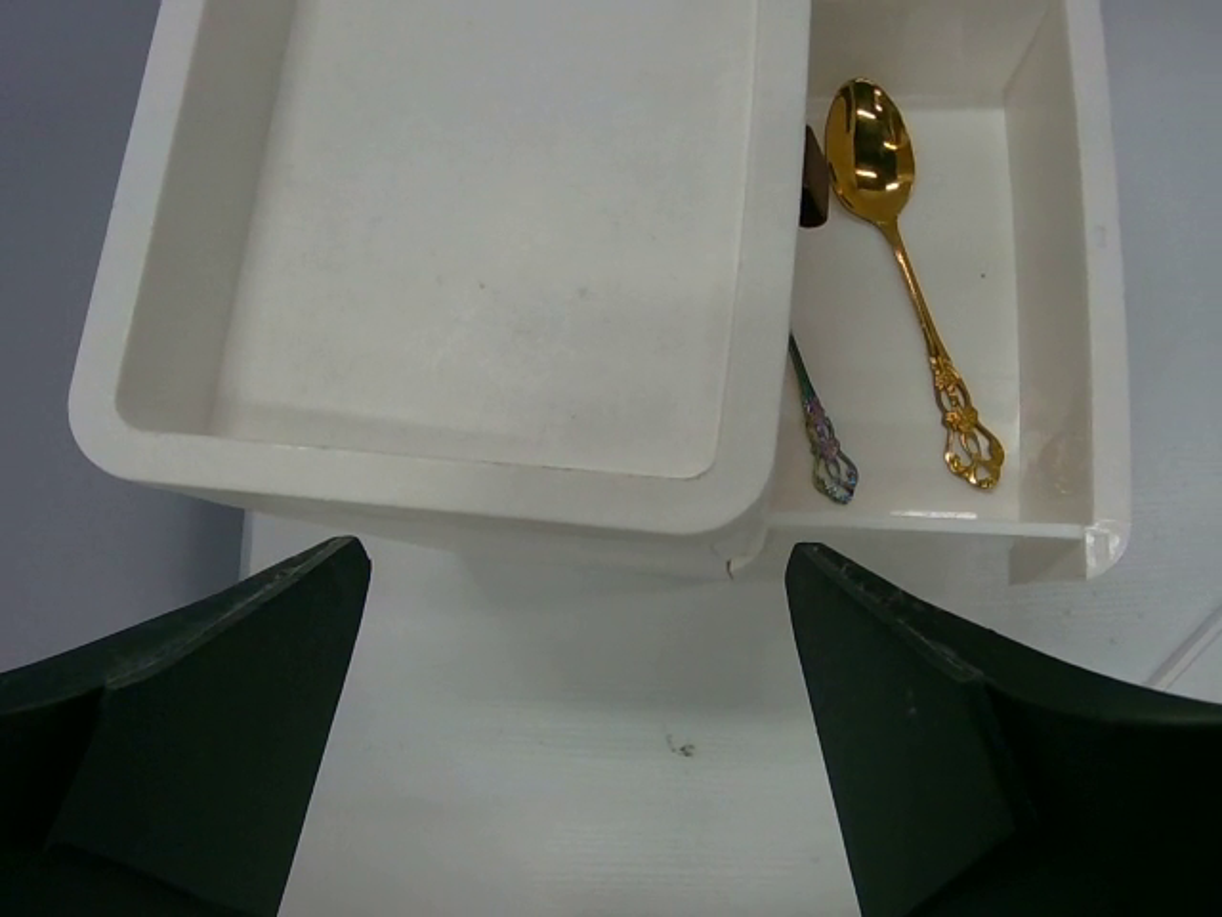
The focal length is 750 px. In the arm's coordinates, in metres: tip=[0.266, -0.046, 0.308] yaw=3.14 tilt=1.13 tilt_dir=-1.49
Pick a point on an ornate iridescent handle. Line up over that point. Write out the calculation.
Ornate iridescent handle: at (833, 467)
Where the gripper would land: (678, 618)
Offset right in the picture ≈ 0.080 m
Offset up in the picture ≈ 0.065 m
Picture right, in the arm's axes = (cos(yaw), sin(yaw)) = (cos(3.14), sin(3.14)) = (-1.000, 0.002)
Picture up, in the arm's axes = (-sin(yaw), cos(yaw)) = (-0.002, -1.000)
Move = offset right × picture right + offset up × picture up = 0.080 × (-1.000, 0.002) + 0.065 × (-0.002, -1.000) = (-0.080, -0.065) m
Target = tip + move = (0.266, -0.046) + (-0.080, -0.065) = (0.186, -0.111) m
Length of the move = √((-0.080)² + (-0.065)²) = 0.103 m
Lined up to begin with (within 0.02 m)? 0.103 ≥ 0.02, so no
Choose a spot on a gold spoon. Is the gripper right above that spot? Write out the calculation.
Gold spoon: at (871, 161)
Where the gripper would land: (678, 618)
Offset right in the picture ≈ 0.106 m
Offset up in the picture ≈ 0.210 m
Picture right, in the arm's axes = (cos(yaw), sin(yaw)) = (cos(3.14), sin(3.14)) = (-1.000, 0.002)
Picture up, in the arm's axes = (-sin(yaw), cos(yaw)) = (-0.002, -1.000)
Move = offset right × picture right + offset up × picture up = 0.106 × (-1.000, 0.002) + 0.210 × (-0.002, -1.000) = (-0.106, -0.210) m
Target = tip + move = (0.266, -0.046) + (-0.106, -0.210) = (0.160, -0.256) m
Length of the move = √((-0.106)² + (-0.210)²) = 0.235 m
Lined up (within 0.02 m)? 0.235 ≥ 0.02, so no
